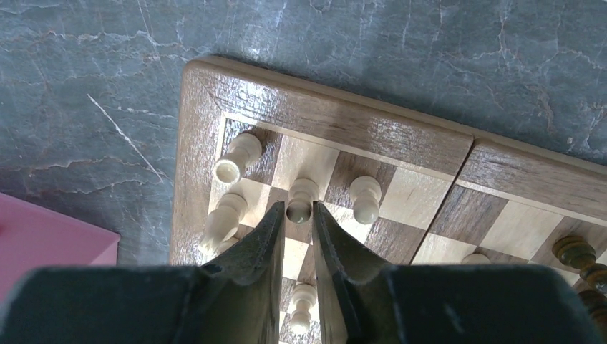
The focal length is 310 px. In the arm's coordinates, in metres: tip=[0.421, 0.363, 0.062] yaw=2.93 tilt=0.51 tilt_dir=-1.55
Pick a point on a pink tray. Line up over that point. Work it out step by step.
Pink tray: at (47, 238)
Going straight down, the gripper lands at: (297, 209)
Error right in the picture ~ -0.179 m
Error up in the picture ~ -0.047 m
Picture right, in the arm's axes = (cos(yaw), sin(yaw)) = (cos(2.93), sin(2.93)) = (-0.978, 0.210)
Picture up, in the arm's axes = (-sin(yaw), cos(yaw)) = (-0.210, -0.978)
Move = error right * picture right + error up * picture up = -0.179 * (-0.978, 0.210) + (-0.047) * (-0.210, -0.978) = (0.185, 0.008) m
New position = tip + move = (0.421, 0.363) + (0.185, 0.008) = (0.606, 0.371) m
Distance to move = sqrt(0.185**2 + 0.008**2) = 0.185 m
Lined up before the move (within 0.02 m)? 0.185 >= 0.02, so no
